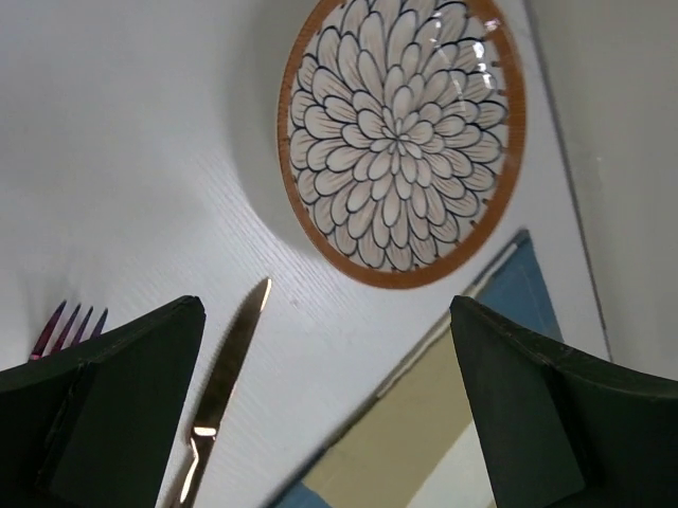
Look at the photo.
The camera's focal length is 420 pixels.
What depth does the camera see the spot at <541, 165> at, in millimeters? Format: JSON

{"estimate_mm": 395}

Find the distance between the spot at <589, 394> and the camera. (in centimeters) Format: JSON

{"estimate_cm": 6.8}

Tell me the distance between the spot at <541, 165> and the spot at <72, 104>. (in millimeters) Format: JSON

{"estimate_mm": 378}

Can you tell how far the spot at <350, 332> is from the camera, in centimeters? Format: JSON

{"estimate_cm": 31.7}

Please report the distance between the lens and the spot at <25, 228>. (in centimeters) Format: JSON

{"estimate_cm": 19.9}

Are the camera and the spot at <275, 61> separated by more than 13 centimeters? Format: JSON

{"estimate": true}

